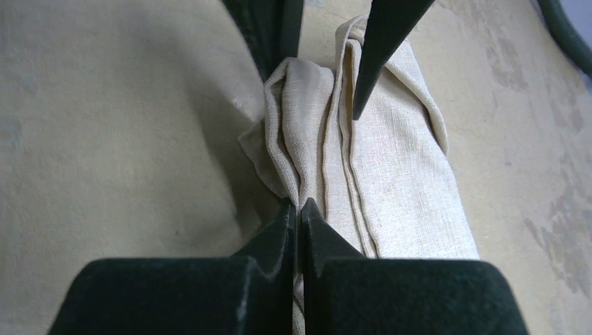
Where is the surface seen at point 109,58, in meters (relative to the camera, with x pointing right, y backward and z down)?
(-0.086, -0.135, -0.051)

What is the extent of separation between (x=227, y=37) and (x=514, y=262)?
0.898 ft

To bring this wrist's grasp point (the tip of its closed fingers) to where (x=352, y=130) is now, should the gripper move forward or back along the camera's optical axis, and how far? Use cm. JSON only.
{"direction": "forward", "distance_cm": 2.5}

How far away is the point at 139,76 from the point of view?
0.14 meters

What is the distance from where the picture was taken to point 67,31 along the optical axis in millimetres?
129

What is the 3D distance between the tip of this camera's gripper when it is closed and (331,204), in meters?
0.02

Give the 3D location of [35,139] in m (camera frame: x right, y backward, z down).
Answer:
(-0.101, -0.113, -0.012)

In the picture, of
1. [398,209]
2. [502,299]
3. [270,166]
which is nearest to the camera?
[502,299]

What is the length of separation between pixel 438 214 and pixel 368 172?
57 millimetres

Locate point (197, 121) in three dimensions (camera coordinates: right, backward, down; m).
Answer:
(-0.050, -0.147, -0.025)

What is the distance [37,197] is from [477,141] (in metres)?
0.30

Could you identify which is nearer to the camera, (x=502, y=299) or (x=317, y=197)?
(x=502, y=299)

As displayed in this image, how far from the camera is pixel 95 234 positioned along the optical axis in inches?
4.52

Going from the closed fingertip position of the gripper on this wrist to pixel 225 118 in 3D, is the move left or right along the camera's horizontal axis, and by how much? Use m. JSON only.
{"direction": "left", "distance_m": 0.037}

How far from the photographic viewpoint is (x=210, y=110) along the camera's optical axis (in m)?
0.15

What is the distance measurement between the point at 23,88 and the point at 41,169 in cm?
3.3

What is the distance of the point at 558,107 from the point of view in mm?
390

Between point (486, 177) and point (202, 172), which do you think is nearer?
point (202, 172)

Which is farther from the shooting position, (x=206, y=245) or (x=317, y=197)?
(x=317, y=197)

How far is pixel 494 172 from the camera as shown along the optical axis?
269 mm

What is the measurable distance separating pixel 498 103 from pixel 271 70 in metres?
0.28

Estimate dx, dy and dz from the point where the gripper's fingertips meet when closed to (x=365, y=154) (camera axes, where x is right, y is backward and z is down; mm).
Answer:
(39, -30, -26)

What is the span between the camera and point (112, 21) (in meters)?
0.14

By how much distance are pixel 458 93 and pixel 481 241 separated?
5.21 inches

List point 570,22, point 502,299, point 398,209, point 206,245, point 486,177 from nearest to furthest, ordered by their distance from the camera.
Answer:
point 502,299 < point 206,245 < point 398,209 < point 486,177 < point 570,22

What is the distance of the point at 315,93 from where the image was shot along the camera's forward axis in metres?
0.16

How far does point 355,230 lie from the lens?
6.44 inches
